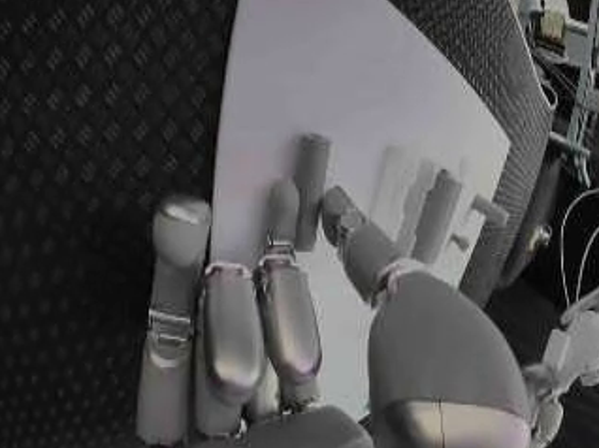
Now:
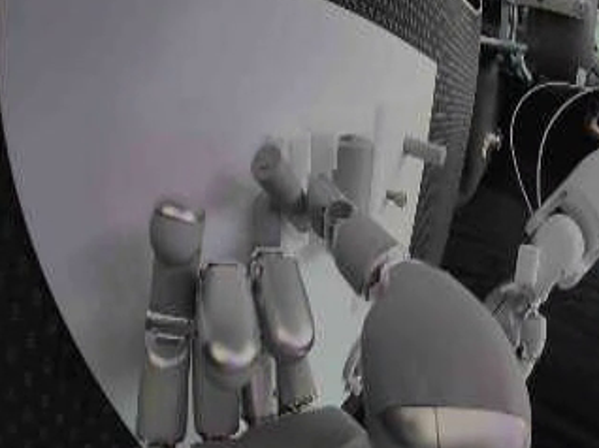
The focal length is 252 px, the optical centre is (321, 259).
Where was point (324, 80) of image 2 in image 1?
[434, 119]
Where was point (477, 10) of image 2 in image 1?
[551, 104]
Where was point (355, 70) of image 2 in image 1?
[454, 121]
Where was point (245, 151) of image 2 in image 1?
[375, 144]
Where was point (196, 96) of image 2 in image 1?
[359, 86]
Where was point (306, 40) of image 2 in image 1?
[430, 83]
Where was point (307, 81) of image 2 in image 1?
[424, 115]
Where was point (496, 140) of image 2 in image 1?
[545, 236]
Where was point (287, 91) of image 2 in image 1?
[410, 115]
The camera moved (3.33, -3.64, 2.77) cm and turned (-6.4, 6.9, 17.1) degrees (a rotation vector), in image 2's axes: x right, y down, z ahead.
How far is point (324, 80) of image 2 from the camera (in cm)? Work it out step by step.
Match in image 1: (434, 119)
Lens distortion: too large to triangulate
Estimated depth ≈ 14.3 cm
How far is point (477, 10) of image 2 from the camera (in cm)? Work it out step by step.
Match in image 1: (551, 104)
Lens distortion: too large to triangulate
Estimated depth ≈ 35.6 cm
